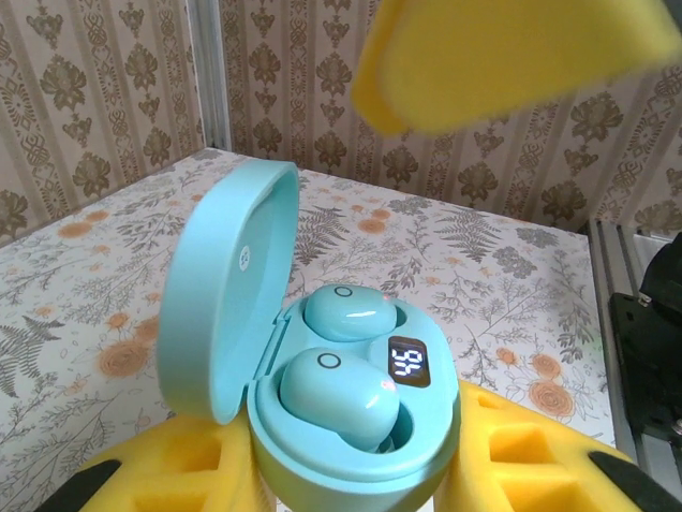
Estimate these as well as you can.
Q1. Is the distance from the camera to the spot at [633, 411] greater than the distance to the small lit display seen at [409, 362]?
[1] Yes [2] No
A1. 1

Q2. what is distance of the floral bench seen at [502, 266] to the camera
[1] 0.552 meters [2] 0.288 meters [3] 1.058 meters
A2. 1

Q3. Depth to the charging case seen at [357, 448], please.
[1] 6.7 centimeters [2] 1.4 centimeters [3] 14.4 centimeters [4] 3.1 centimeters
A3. 1

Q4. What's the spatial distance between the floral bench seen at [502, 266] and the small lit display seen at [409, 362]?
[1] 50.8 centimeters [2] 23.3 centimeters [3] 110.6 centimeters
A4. 1

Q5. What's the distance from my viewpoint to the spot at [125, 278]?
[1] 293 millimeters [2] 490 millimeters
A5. 2

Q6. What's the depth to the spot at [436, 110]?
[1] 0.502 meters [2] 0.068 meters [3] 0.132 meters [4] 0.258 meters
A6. 2

